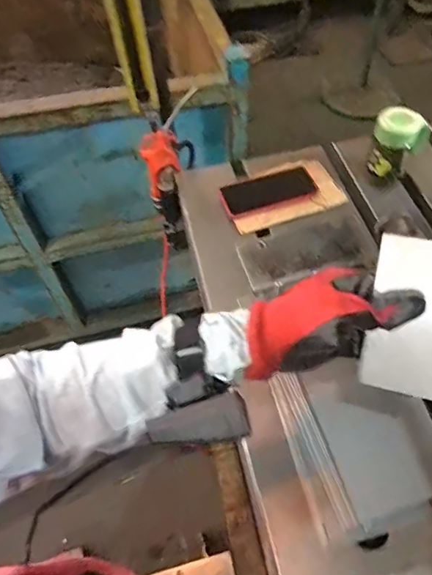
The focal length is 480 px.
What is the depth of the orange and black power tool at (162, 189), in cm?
89.5
